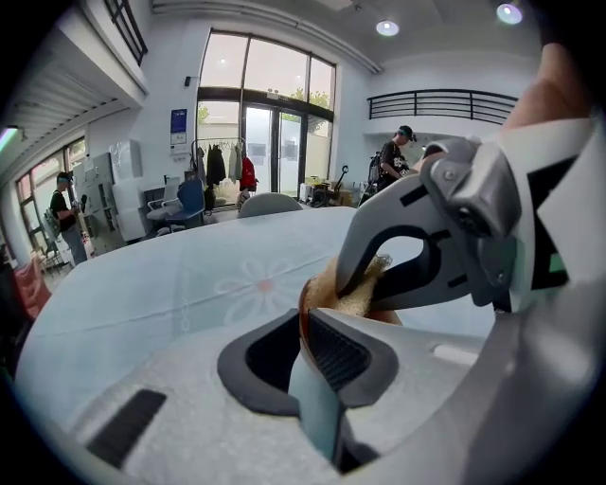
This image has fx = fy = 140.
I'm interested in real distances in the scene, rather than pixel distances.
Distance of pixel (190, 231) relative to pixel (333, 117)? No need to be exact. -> Somewhere around 184 inches.
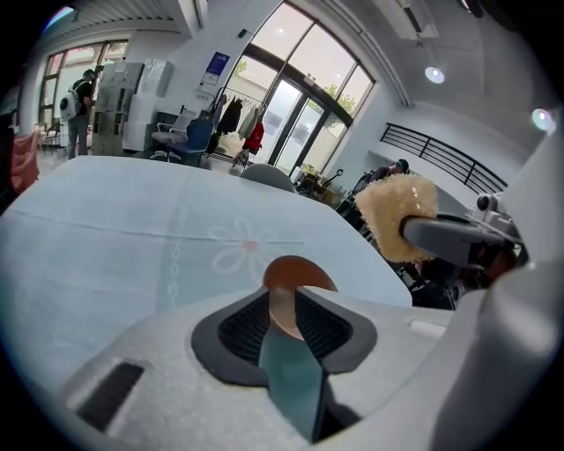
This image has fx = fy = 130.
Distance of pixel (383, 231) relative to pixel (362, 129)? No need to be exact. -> Somewhere around 186 inches.
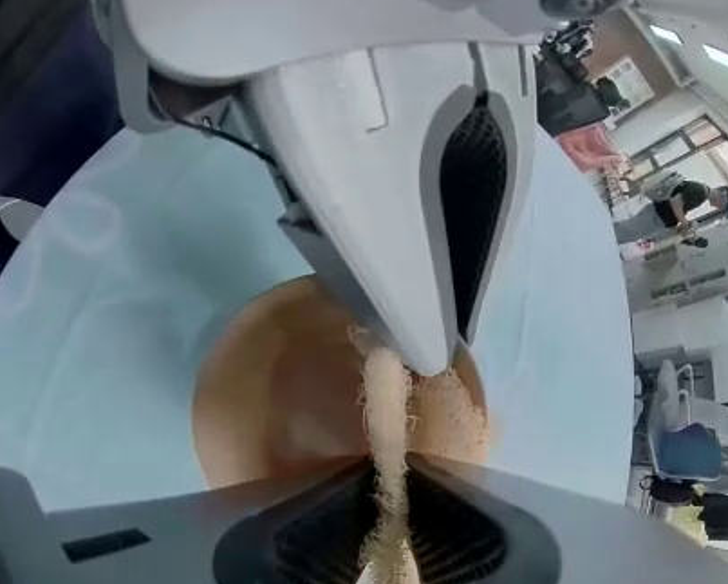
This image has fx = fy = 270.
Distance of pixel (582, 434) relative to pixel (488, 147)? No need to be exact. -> Somewhere around 13 inches.
